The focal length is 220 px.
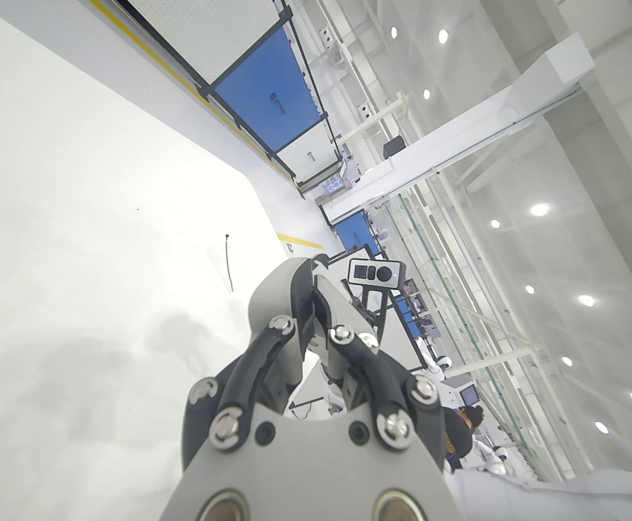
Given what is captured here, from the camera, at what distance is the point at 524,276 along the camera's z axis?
3.357 m

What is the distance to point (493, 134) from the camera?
95.06 inches

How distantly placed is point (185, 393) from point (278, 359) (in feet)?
0.763

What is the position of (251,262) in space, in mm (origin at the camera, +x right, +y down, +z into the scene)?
(-130, -3, 488)

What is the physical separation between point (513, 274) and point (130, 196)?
4803 mm

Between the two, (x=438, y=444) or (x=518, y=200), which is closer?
(x=438, y=444)

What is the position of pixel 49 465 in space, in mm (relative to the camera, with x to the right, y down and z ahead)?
(-174, 135, 147)

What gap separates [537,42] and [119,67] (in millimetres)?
3656

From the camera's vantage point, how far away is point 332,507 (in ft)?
0.156

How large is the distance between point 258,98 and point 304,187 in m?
1.368

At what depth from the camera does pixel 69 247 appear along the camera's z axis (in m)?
0.204

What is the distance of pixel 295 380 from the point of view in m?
0.097

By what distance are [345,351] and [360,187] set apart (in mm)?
3224

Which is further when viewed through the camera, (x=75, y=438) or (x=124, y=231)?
(x=124, y=231)

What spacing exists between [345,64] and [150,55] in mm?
3761

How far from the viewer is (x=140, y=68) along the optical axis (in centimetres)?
118.3

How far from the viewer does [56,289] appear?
185 millimetres

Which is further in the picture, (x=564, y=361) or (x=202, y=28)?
(x=564, y=361)

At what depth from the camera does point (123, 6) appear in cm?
120.1

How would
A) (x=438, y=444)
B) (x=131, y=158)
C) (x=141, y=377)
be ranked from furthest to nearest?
1. (x=131, y=158)
2. (x=141, y=377)
3. (x=438, y=444)

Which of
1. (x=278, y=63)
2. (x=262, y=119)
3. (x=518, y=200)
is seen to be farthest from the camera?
(x=518, y=200)

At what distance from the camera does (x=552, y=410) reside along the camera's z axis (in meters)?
3.594

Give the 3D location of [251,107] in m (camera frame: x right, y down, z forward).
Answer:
(-0.499, -1.349, 1.899)
